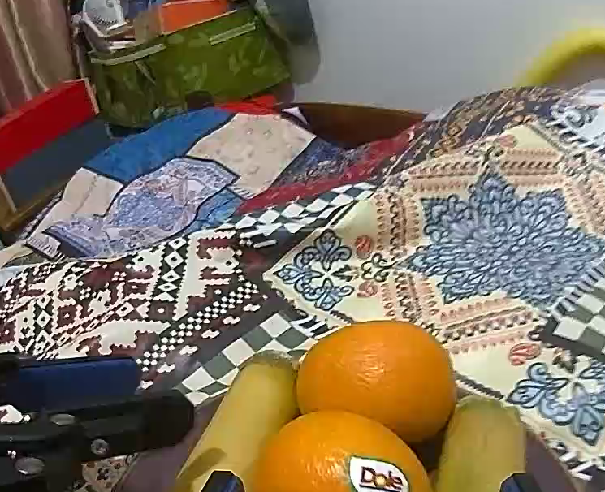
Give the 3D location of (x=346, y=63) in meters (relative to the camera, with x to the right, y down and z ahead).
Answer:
(0.124, -0.596, 1.553)

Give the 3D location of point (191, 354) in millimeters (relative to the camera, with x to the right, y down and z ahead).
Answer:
(-64, 59, 275)

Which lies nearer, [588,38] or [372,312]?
[372,312]

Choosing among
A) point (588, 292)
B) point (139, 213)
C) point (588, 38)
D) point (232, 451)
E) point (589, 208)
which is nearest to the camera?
point (232, 451)

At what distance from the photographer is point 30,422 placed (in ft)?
0.375

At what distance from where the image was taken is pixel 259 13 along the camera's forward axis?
149.5 centimetres

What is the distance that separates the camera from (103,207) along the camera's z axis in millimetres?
849

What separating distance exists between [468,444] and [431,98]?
1.407 meters

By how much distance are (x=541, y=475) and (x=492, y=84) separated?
131.4 cm

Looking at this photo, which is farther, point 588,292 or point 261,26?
point 261,26

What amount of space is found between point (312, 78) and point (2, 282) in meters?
1.440

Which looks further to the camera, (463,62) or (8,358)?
(463,62)

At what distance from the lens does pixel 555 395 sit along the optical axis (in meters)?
0.208

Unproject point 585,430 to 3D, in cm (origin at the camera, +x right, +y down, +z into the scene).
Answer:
(13.2, 8.1, 19.5)

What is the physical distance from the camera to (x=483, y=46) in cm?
123.8

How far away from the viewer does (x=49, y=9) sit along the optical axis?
1.481 metres

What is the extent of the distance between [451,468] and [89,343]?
210mm

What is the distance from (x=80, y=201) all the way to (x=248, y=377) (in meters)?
0.794

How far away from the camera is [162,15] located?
51.59 inches

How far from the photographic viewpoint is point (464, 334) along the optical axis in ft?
0.843

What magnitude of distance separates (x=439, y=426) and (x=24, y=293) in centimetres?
32.8

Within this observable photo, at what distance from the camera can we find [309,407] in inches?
7.43

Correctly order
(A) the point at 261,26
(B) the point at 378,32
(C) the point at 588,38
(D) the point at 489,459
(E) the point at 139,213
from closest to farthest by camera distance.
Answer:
(D) the point at 489,459 < (E) the point at 139,213 < (C) the point at 588,38 < (B) the point at 378,32 < (A) the point at 261,26
